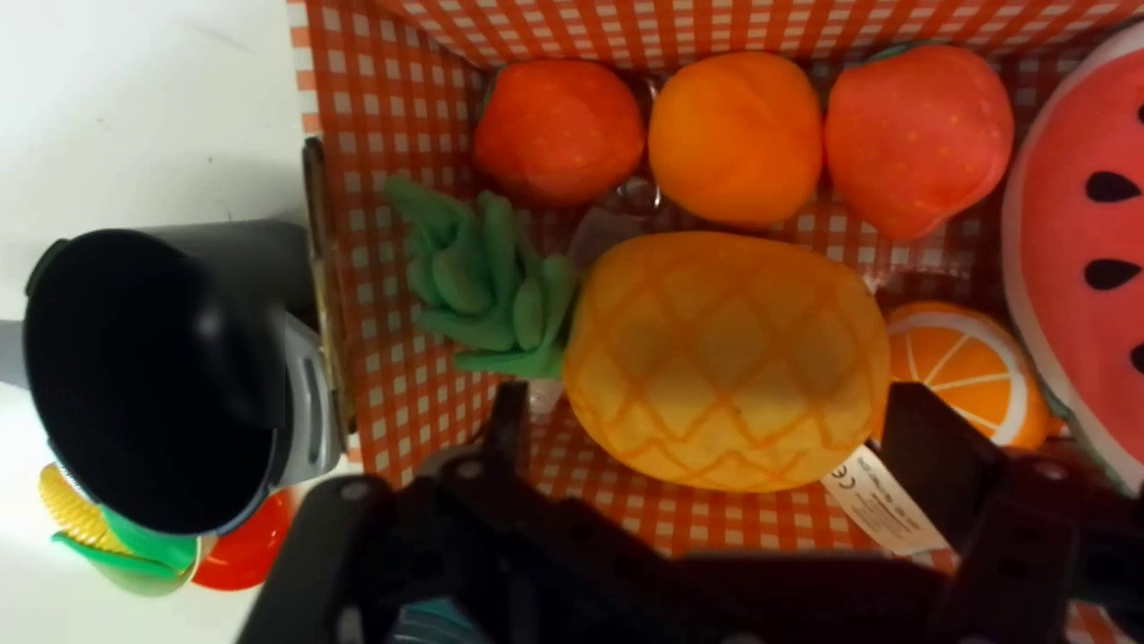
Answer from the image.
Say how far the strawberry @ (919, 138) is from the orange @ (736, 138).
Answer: 0.049 m
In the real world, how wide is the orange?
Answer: 0.053 m
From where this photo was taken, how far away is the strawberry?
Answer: 0.183 m
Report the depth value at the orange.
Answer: 0.195 m
